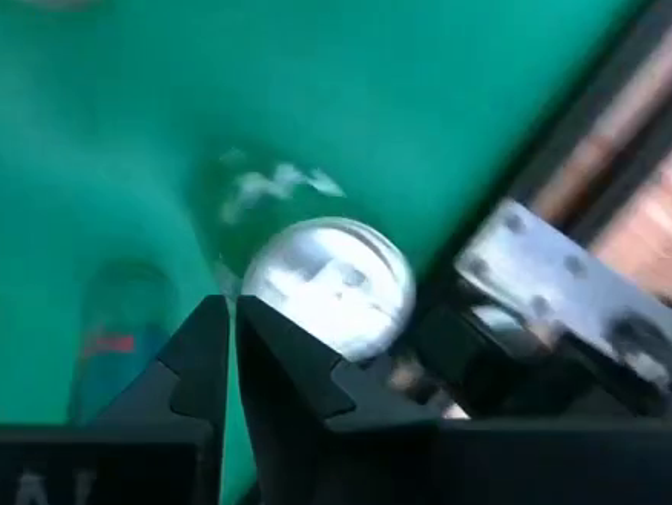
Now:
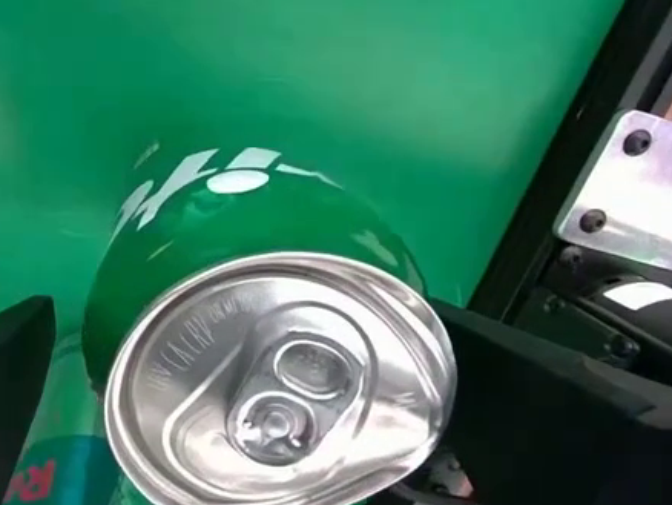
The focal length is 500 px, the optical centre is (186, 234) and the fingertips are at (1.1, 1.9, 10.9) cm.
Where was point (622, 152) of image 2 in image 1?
[505, 226]
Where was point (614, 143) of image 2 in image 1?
[500, 218]
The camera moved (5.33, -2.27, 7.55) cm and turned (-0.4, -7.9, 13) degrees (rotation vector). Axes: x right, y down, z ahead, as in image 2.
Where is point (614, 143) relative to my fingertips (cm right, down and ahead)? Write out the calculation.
Same point in image 1: (500, 218)
Lens distortion: small
Without the rotation = (500, 218) rotated by (0.4, 7.9, -13) degrees = (592, 127)
Disparity in x = 592 - 614 = -22 px
Pixels from centre = 592 - 186 = 406 px
Depth = (focal length * move right - pixels from centre * move ahead) / disparity = (500 * 5.33 - 406 * 7.55) / (-22) = (2665 - 3065.3) / (-22) = -400.3 / (-22) = 18.2 cm
Right of the camera ~ 15.9 cm
Down from the camera ~ -3.3 cm
Offset = (right, down, depth) - fingertips = (15.9, -3.3, 18.2) - (1.1, 1.9, 10.9) = (14.8, -5.2, 7.3) cm
If I closed now, would that point be between the fingertips? no
